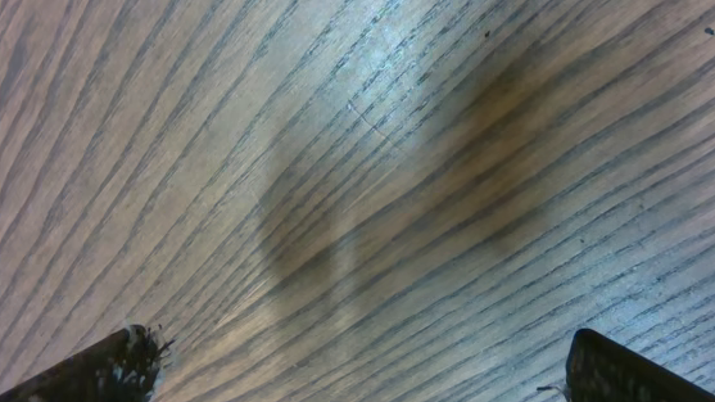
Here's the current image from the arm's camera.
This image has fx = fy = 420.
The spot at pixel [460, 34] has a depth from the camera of eleven centimetres.
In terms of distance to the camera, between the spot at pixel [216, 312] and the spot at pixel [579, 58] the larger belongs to the spot at pixel [216, 312].
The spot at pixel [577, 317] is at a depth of thirteen centimetres.
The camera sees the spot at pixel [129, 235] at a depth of sixteen centimetres.
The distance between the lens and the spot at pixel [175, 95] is fourteen centimetres.
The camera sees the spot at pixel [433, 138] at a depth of twelve centimetres.
